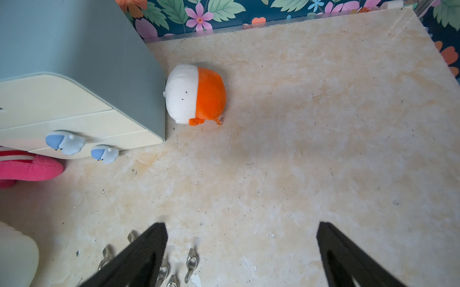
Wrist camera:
### Relative to the orange-white plush at x=195, y=95, is the pink plush at x=43, y=166 on the left or the right in the image?
Left

### Would a 4 centimetres gap between the fingers be too small for the orange-white plush at x=195, y=95? Answer yes or no.
Yes

### To reach the pink plush at x=43, y=166 in this image, which way should the orange-white plush at x=195, y=95 go vertically?
Down

